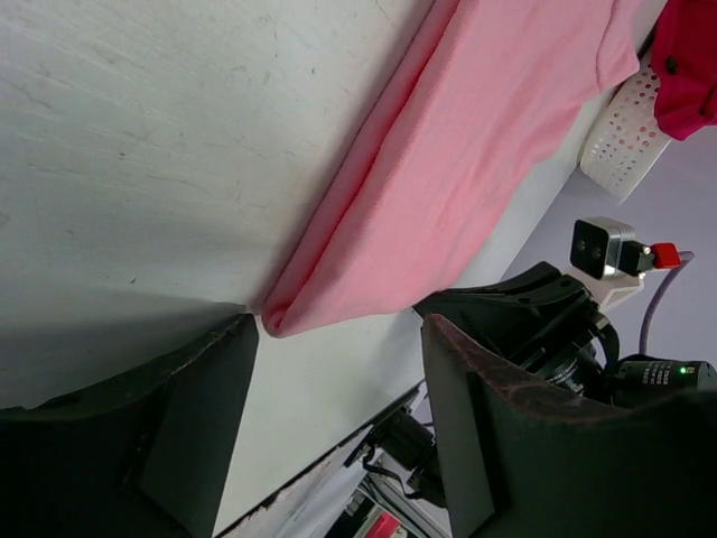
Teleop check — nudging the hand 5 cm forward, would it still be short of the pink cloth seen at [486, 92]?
yes

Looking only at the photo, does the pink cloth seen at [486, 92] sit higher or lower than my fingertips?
higher

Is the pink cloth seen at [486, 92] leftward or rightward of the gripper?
right

